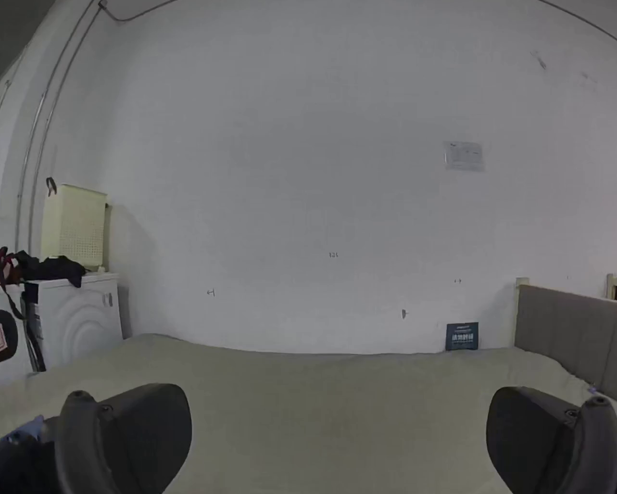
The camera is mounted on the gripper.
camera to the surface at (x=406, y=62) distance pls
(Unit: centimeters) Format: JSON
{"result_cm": 127.3}
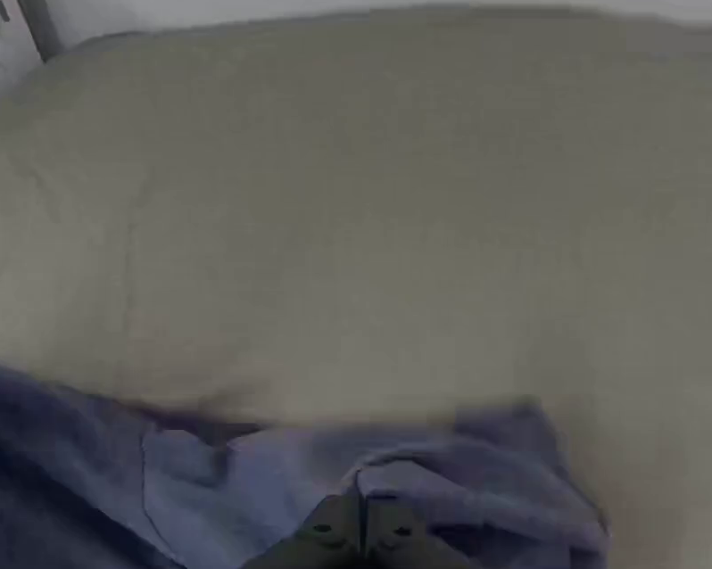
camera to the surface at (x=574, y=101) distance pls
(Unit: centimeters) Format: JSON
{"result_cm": 54.8}
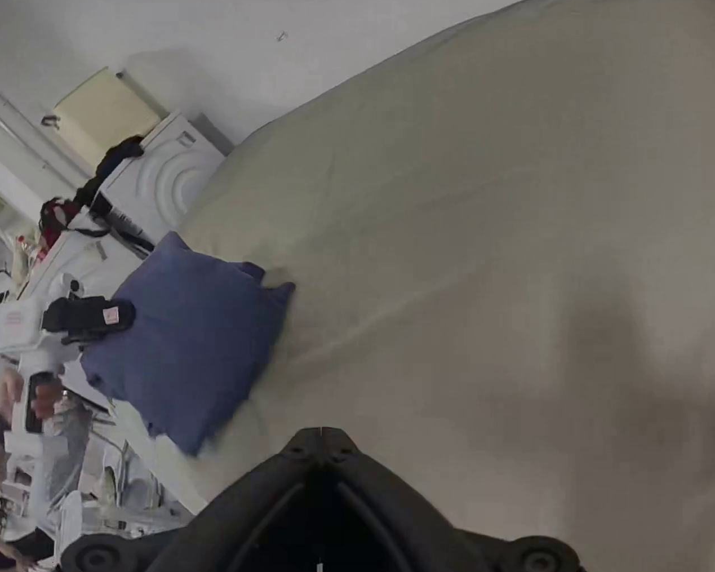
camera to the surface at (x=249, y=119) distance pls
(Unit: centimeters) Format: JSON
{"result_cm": 130.1}
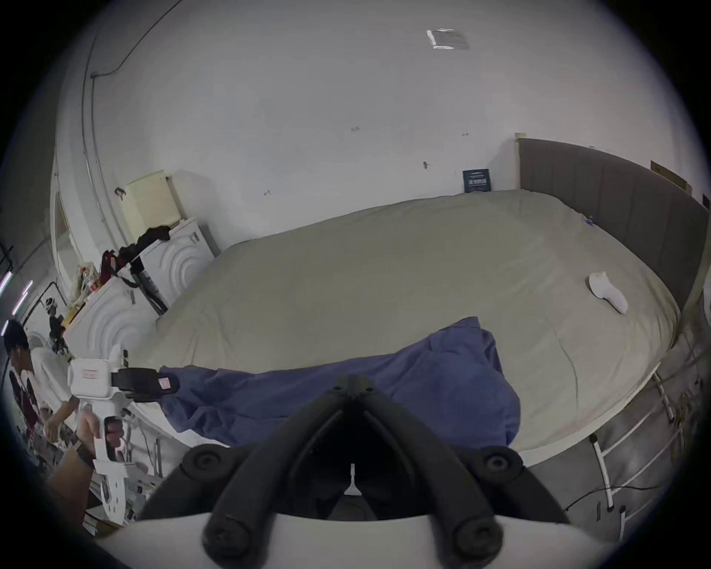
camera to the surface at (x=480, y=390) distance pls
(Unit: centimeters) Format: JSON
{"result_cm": 21.6}
